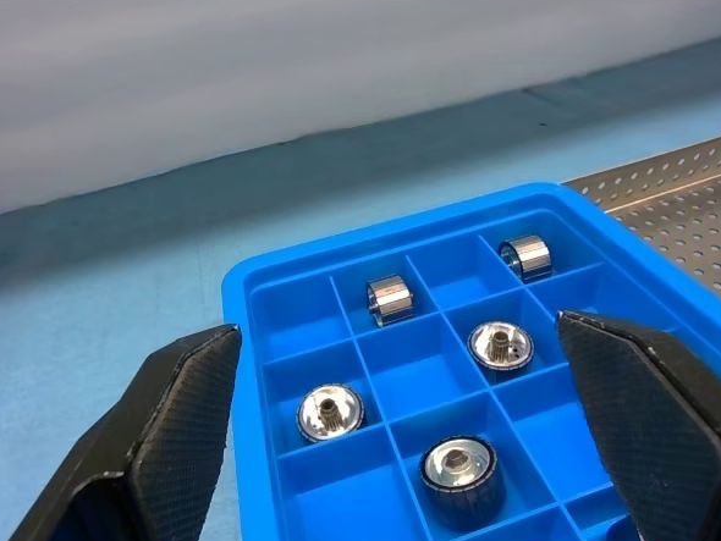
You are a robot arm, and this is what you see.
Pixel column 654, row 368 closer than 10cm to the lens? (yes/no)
Yes.
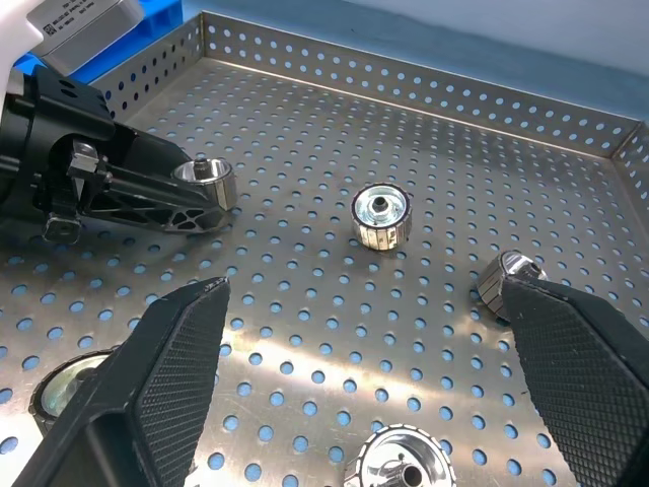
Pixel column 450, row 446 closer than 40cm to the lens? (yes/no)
Yes.
